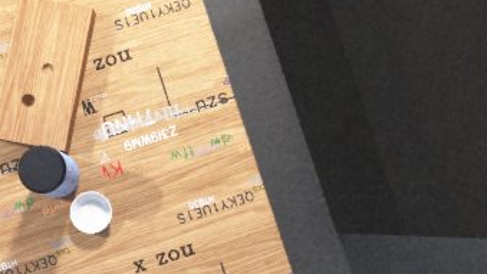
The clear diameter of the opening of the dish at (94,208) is 5.8 centimetres.
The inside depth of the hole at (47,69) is 0.6 centimetres.
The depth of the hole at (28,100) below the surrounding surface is 1.4 centimetres.
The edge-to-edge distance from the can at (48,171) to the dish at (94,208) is 1.3 centimetres.
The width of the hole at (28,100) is 2.0 centimetres.
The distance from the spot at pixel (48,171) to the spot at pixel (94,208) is 13.5 centimetres.
